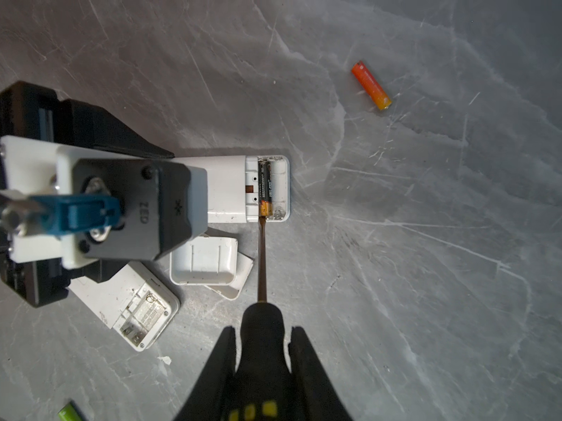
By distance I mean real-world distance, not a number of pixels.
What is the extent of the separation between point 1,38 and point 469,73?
44.5 centimetres

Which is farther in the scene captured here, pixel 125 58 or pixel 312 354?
pixel 125 58

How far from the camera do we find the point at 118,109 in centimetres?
21.3

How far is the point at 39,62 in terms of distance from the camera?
215mm

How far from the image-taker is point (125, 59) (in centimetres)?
21.2

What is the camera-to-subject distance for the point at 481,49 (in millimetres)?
200

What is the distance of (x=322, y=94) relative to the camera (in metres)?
0.206

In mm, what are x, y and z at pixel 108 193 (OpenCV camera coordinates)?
(-55, -5, 71)

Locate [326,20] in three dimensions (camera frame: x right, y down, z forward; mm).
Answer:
(38, -154, 204)

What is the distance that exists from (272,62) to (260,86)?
0.022 metres

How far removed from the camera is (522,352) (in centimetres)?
20.6

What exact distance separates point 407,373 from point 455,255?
99mm

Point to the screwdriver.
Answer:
[262,255]

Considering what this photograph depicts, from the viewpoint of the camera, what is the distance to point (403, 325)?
0.685 feet

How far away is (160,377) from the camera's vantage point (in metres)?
0.221

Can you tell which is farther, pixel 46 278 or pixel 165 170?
pixel 46 278

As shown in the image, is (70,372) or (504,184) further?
(70,372)

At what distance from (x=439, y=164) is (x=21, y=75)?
0.405 m
